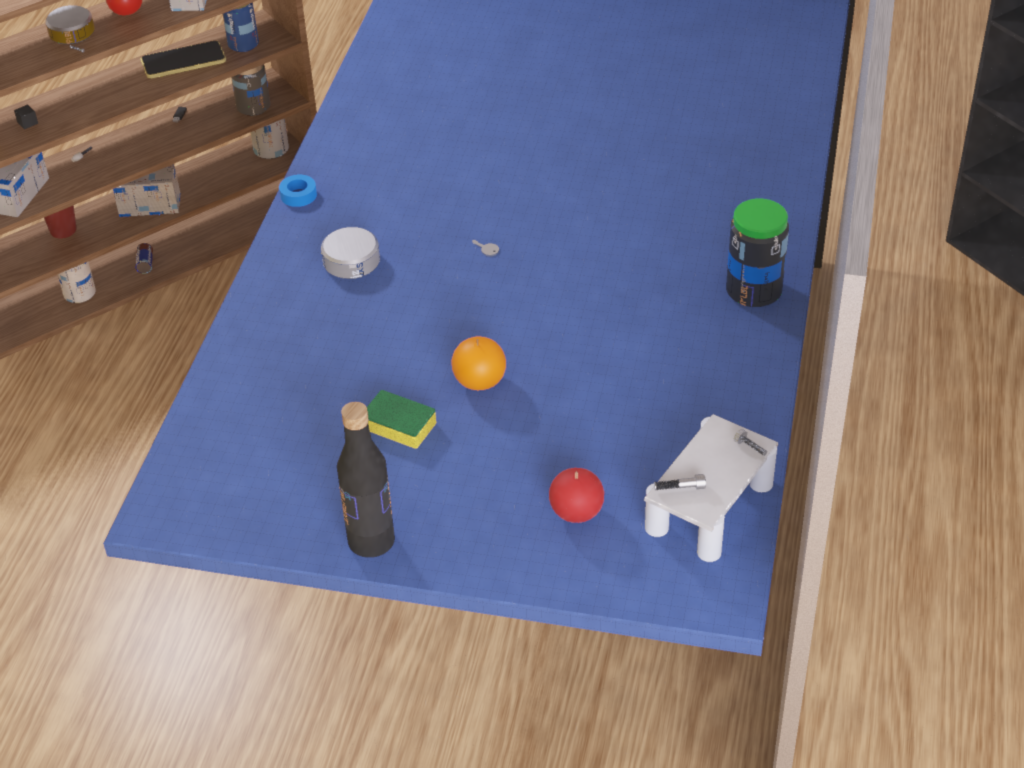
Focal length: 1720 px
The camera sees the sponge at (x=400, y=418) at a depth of 7.5 feet.
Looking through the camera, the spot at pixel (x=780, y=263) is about 7.9 feet away.
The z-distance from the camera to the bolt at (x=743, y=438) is 7.1 feet.
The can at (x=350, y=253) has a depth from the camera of 8.3 feet.
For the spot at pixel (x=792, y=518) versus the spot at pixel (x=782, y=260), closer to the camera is the spot at pixel (x=782, y=260).
